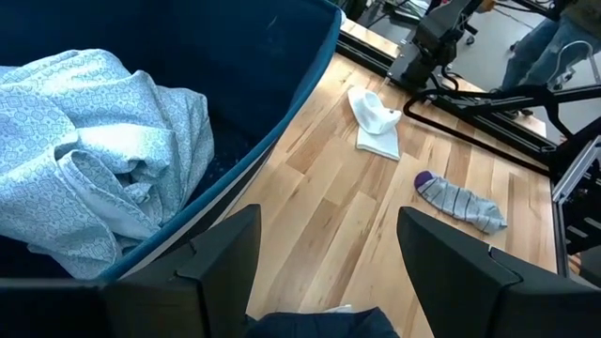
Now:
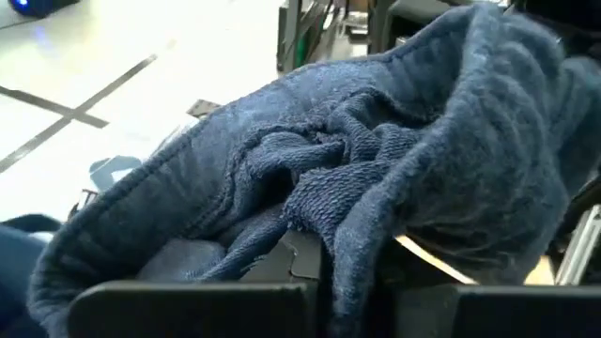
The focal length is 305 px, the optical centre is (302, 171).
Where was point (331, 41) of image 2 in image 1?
[372, 16]
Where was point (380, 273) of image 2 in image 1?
on the gripper
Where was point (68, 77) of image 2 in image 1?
out of view
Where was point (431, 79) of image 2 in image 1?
out of view
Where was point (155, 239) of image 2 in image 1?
out of view
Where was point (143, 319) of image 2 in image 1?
on the gripper
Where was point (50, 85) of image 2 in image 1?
out of view
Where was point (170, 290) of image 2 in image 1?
on the gripper
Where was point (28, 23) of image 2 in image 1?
out of view
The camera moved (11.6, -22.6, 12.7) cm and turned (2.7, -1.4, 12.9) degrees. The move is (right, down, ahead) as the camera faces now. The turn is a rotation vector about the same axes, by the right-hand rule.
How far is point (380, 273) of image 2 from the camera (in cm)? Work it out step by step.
Same point in image 1: it moves with the camera, so can't triangulate
Estimated depth ~ 6.3 cm
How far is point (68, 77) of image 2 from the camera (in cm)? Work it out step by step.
Same point in image 1: out of view, so can't triangulate
Estimated depth ~ 191.4 cm
